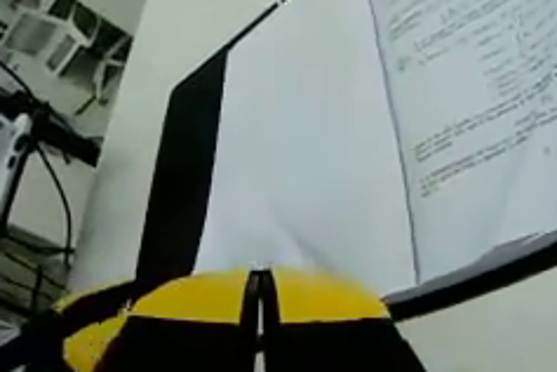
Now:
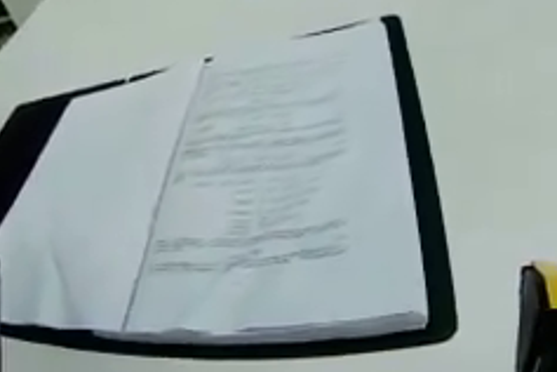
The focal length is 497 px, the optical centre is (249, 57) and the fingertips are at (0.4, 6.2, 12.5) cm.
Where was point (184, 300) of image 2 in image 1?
[485, 205]
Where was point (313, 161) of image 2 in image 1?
out of view
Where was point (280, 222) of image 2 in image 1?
[555, 52]
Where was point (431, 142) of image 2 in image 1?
out of view
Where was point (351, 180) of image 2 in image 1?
out of view
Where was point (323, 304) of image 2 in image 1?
out of view
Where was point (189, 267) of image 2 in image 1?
[471, 161]
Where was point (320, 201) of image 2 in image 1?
out of view
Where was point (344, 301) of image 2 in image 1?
out of view
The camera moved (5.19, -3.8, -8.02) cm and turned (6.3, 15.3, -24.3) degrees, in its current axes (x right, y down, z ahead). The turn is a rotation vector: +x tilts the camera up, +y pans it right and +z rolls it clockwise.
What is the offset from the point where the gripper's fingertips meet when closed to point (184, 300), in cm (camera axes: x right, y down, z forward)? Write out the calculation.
In image 1: (485, 205)
Lens distortion: too large to triangulate
Estimated depth ≈ 27.9 cm
Right of the camera ≈ -4.0 cm
Down from the camera ≈ 15.0 cm
Offset = (right, down, depth) - fingertips = (-4.0, 15.0, 27.9) - (0.4, 6.2, 12.5) = (-4.4, 8.8, 15.4) cm
Between the fingers? no
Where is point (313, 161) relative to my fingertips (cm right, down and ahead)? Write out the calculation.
In image 1: out of view, so can't triangulate
Estimated depth ≈ 34.1 cm
Right of the camera ≈ 4.5 cm
Down from the camera ≈ 7.3 cm
Offset = (right, down, depth) - fingertips = (4.5, 7.3, 34.1) - (0.4, 6.2, 12.5) = (4.1, 1.1, 21.6) cm
Between the fingers? no
